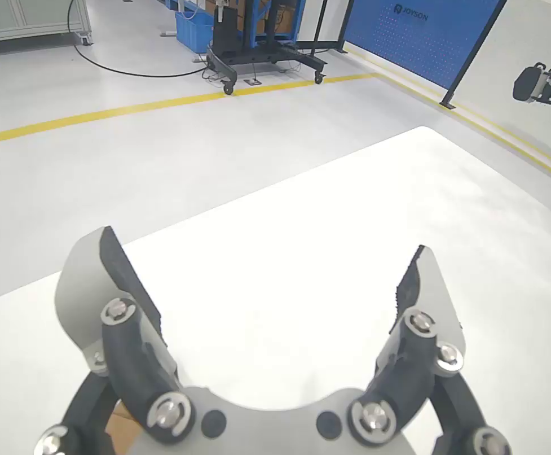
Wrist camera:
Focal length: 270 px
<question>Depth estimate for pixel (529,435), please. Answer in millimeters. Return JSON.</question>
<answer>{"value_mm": 268}</answer>
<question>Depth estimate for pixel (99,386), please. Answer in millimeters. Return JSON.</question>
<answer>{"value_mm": 78}</answer>
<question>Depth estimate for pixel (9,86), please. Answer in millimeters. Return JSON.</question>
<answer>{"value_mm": 1588}</answer>
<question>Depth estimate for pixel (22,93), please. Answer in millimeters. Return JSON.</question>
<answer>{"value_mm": 1552}</answer>
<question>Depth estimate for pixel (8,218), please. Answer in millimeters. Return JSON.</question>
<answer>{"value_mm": 977}</answer>
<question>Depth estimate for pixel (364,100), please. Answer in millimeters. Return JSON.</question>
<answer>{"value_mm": 2458}</answer>
